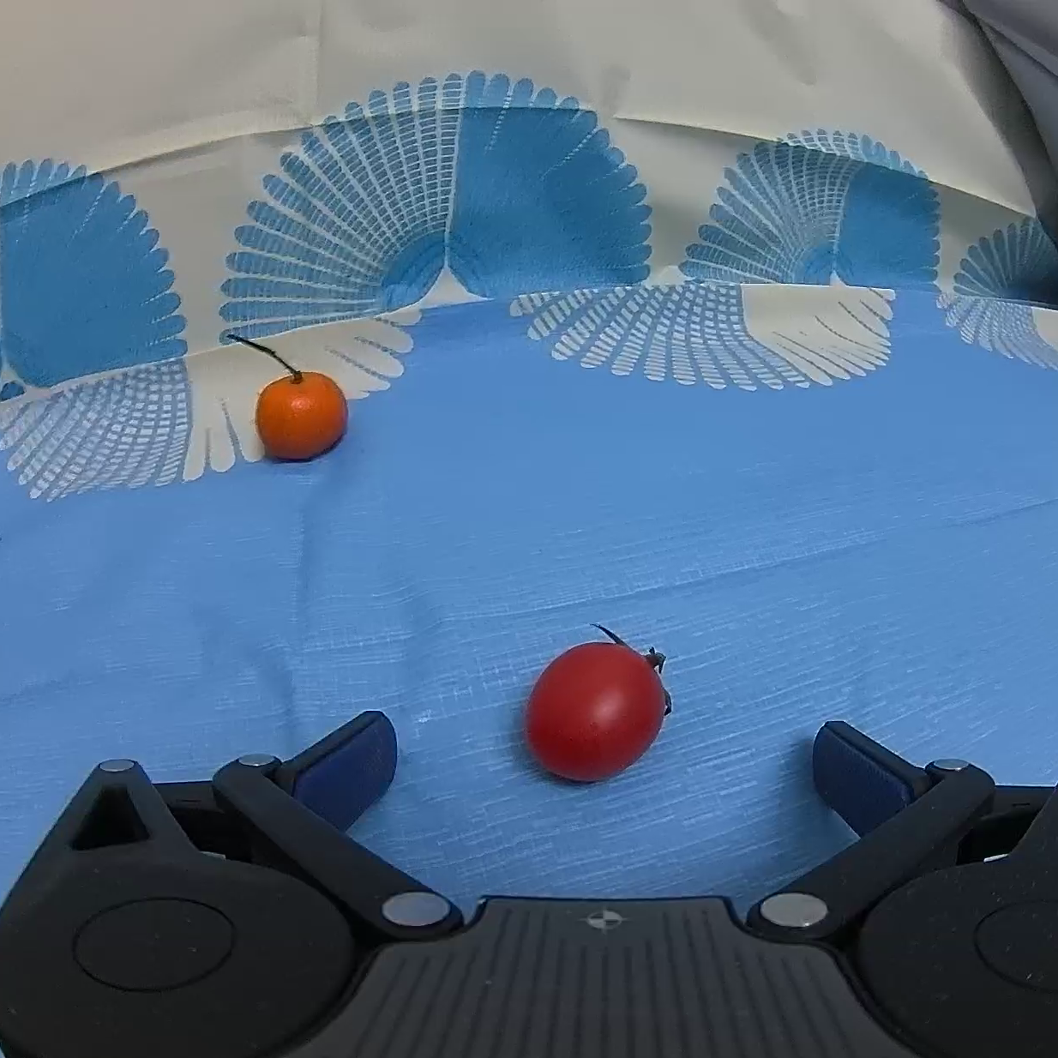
Which way, right or left in the image, would the mandarin near [303, 414] be shoved if the red cherry tomato near [594, 712] were pushed straight into it?
Left.
Tap the red cherry tomato near [594, 712] on its right side, camera view. Does the red cherry tomato near [594, 712] end up closer or farther, relative to the mandarin near [303, 414]?
Closer.
